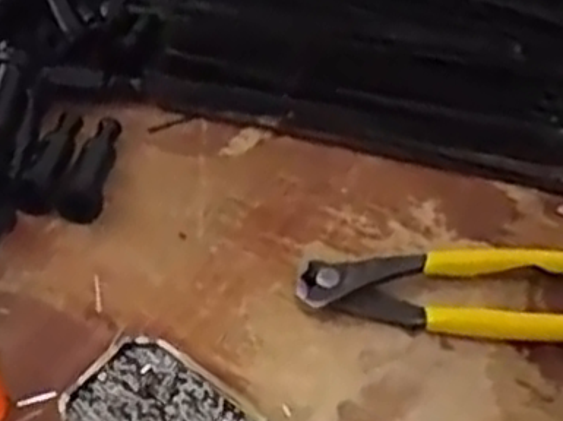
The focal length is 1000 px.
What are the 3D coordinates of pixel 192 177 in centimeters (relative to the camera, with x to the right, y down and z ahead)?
(-4.7, -1.7, 52.2)

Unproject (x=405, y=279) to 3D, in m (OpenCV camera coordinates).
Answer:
(0.057, 0.032, 0.466)

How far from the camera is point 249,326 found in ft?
1.512

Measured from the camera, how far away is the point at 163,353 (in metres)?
0.427

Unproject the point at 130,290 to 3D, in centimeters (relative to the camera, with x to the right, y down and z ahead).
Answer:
(-7.2, 3.8, 47.3)

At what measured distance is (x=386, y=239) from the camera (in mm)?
491

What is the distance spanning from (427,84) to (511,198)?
7.6 cm

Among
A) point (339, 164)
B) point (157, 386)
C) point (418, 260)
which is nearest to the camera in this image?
point (157, 386)

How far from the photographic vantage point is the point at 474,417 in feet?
1.406

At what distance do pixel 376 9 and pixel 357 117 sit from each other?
0.060 m

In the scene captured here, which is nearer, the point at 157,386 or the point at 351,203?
the point at 157,386

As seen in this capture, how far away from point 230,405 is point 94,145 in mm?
170

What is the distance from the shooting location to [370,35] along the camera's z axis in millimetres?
543

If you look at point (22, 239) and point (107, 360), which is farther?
point (22, 239)

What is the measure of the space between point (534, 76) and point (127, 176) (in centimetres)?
21.8

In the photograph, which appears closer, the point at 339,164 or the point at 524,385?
the point at 524,385

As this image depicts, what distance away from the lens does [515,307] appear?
46.9 cm

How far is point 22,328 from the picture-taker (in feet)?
1.503

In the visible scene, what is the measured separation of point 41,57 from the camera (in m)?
0.558

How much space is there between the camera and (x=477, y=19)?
1.777ft

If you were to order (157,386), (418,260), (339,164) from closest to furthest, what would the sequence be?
(157,386) < (418,260) < (339,164)

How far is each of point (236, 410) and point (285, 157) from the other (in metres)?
0.163

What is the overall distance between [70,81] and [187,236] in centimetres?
12.0
